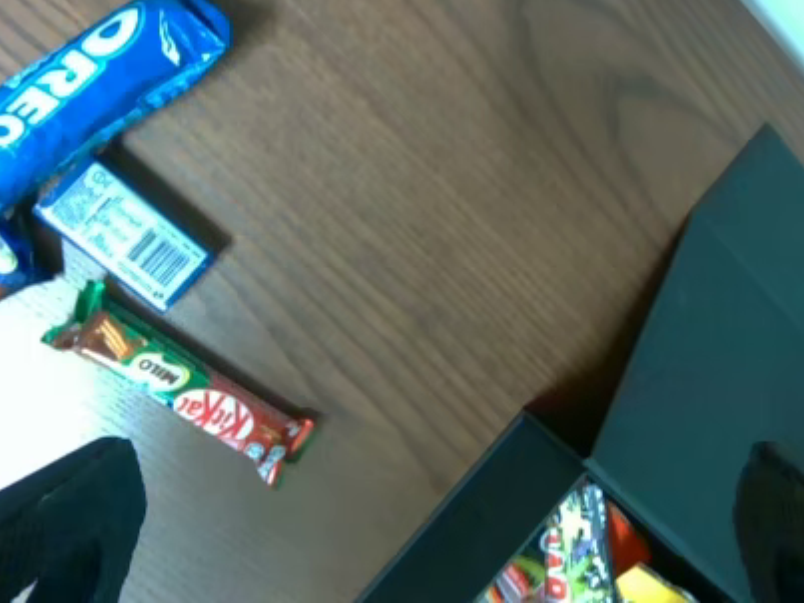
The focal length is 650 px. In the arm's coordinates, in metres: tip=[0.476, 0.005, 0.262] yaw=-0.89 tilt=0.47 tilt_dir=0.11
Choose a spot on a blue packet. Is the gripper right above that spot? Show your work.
Blue packet: pixel (130, 64)
Spot straight below the gripper: (300, 272)
Gap right in the image ≈ -0.078 m
Gap up in the image ≈ 0.101 m
Image right, in the arm's axes = (cos(yaw), sin(yaw)) = (cos(-0.89), sin(-0.89)) = (0.629, -0.777)
Image up, in the arm's axes = (-sin(yaw), cos(yaw)) = (0.777, 0.629)
Move = gap right × image right + gap up × image up = -0.078 × (0.629, -0.777) + 0.101 × (0.777, 0.629) = (0.029, 0.124) m
Goal = tip + move = (0.476, 0.005) + (0.029, 0.124) = (0.505, 0.129) m
Length of the move = √(0.029² + 0.124²) = 0.127 m
Lined up (within 0.02 m)? 0.127 ≥ 0.02, so no
